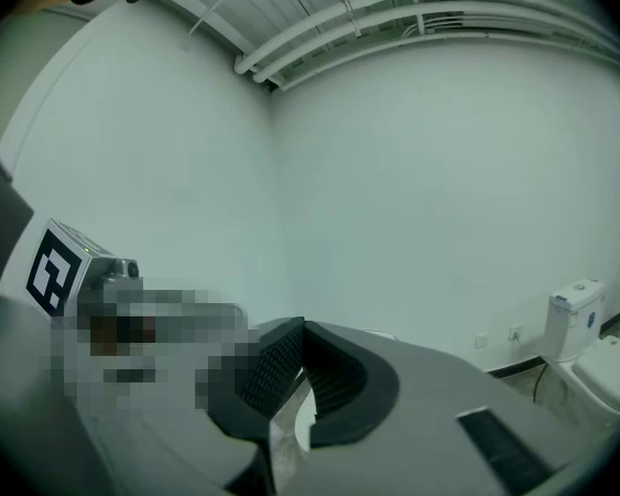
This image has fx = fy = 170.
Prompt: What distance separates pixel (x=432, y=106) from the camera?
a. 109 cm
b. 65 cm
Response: b.

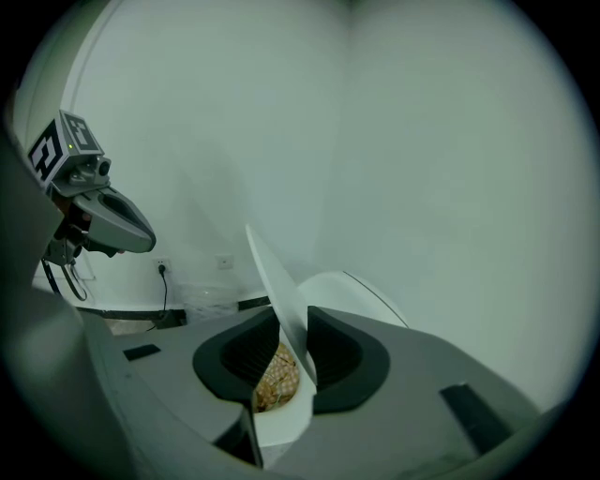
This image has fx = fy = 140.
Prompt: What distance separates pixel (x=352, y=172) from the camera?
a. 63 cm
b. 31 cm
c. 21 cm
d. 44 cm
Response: a.

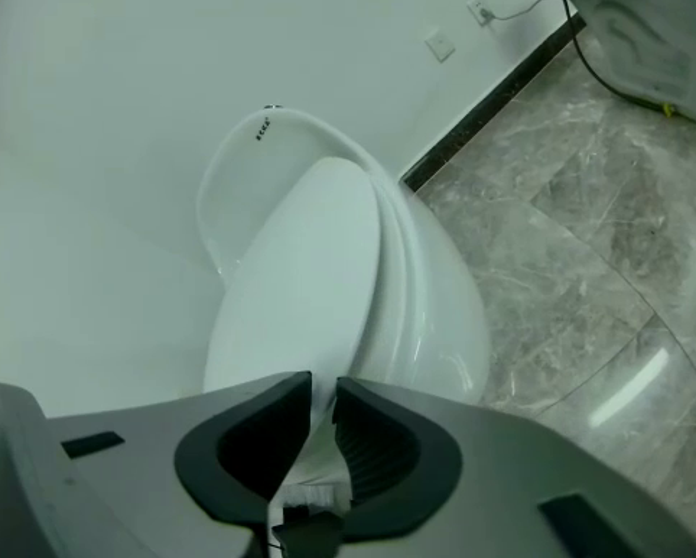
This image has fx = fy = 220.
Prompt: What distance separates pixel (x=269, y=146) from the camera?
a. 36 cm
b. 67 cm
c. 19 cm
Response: a.

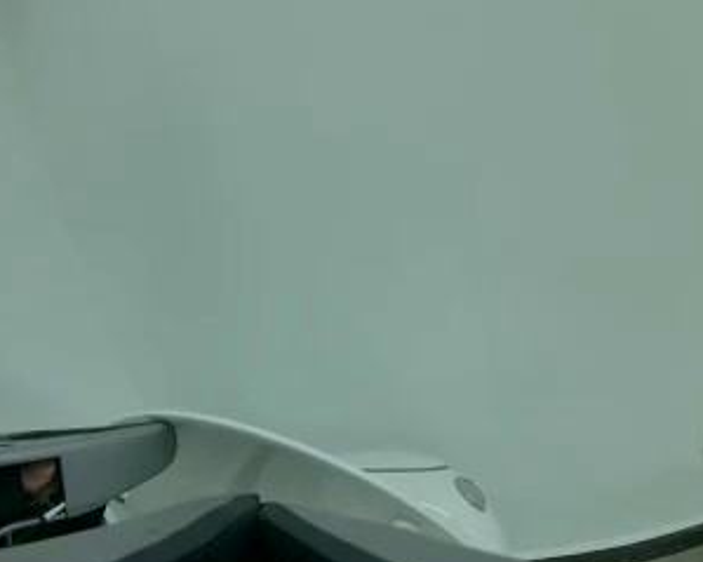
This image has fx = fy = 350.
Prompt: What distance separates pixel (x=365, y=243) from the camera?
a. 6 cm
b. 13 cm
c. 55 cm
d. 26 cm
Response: c.

